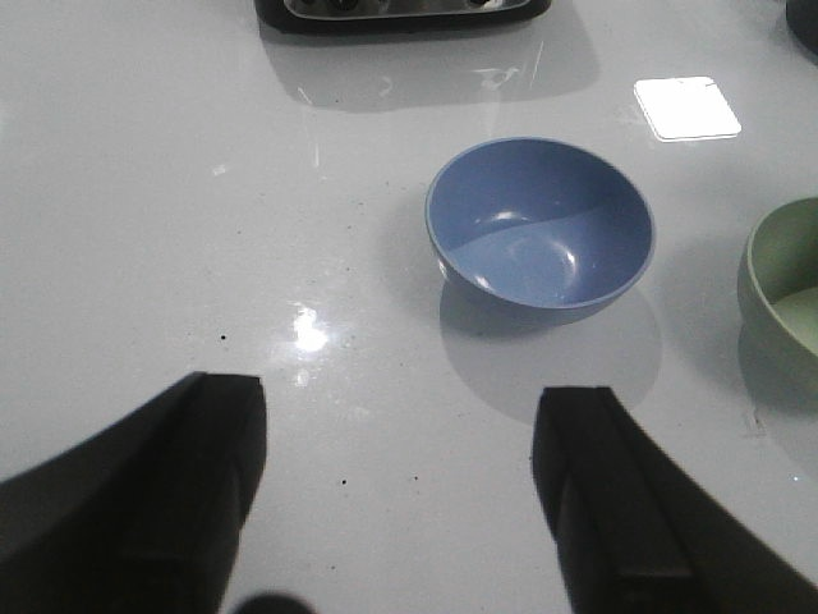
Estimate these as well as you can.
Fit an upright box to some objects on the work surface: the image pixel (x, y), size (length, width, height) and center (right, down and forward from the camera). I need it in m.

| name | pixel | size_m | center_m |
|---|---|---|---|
| blue bowl | [548, 232] | [0.136, 0.130, 0.055] | [0.077, -0.040, 0.391] |

